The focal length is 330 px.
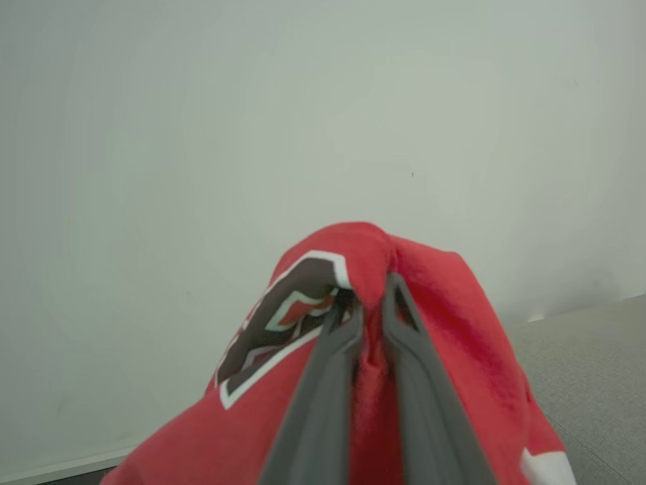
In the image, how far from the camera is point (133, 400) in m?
0.600

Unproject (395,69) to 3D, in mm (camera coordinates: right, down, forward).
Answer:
(129, -309, 582)

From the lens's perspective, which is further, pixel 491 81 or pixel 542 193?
pixel 542 193

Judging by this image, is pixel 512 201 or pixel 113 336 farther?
pixel 512 201

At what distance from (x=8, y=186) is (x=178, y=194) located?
7.89 inches

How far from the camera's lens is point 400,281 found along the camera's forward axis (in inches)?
3.96

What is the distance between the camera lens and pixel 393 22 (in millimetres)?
557

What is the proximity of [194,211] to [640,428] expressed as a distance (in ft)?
2.291

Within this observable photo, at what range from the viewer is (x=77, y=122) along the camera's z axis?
0.463 metres

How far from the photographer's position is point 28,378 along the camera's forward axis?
20.87 inches

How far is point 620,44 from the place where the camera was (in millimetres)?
742

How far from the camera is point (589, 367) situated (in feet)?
1.495

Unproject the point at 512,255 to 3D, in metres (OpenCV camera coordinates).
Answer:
(0.524, 0.035, 0.849)

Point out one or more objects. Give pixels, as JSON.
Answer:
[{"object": "jersey", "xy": [458, 316]}]

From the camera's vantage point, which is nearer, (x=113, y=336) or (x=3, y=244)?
(x=3, y=244)

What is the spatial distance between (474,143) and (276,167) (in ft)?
1.424

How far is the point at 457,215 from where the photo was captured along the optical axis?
2.407 ft

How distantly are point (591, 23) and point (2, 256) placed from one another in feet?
3.968
